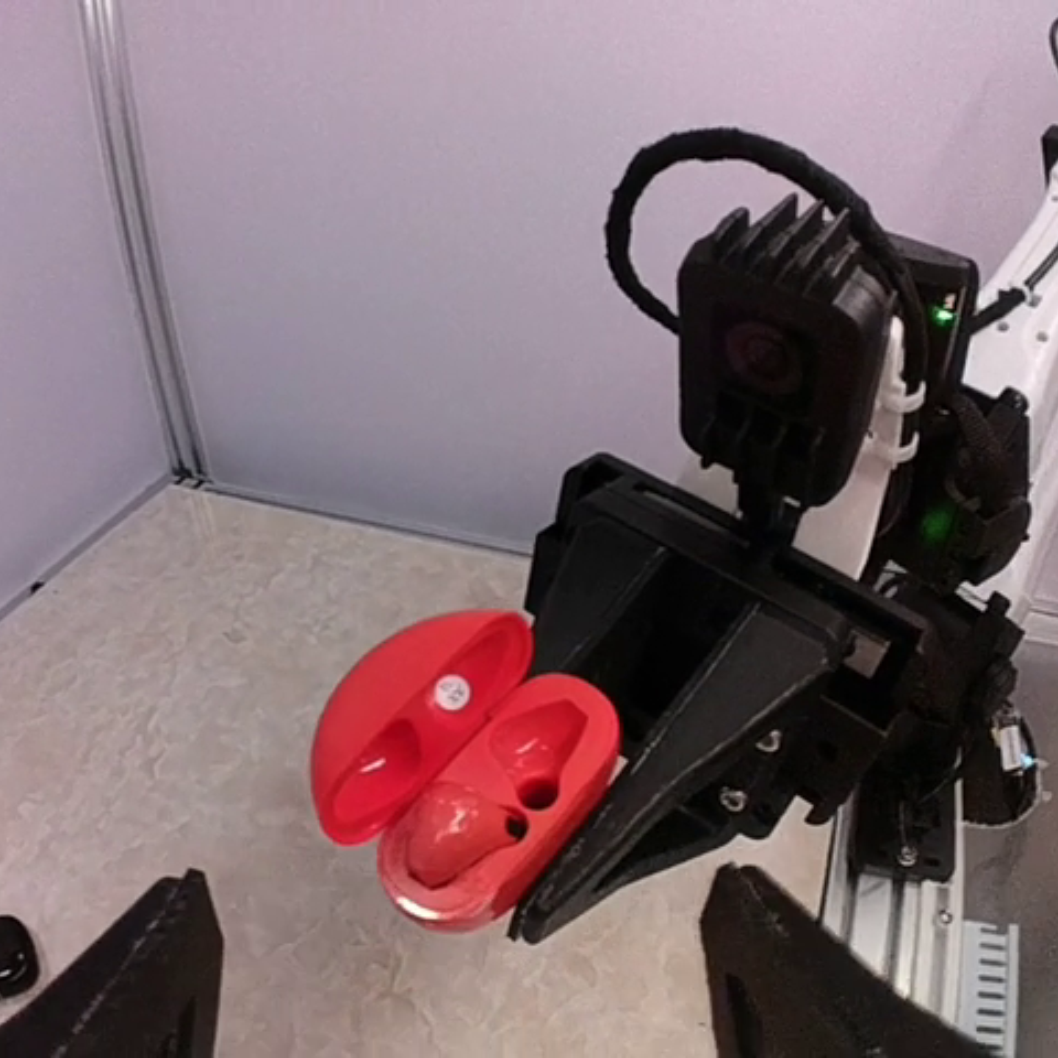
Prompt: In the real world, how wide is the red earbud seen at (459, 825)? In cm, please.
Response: Looks like 1.5 centimeters.

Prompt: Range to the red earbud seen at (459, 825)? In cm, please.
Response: Estimated at 11.0 centimeters.

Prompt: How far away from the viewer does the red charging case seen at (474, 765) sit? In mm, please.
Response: I'd estimate 118 millimeters.

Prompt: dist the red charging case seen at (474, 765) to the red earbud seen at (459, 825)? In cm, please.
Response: It comes to 1.1 centimeters.

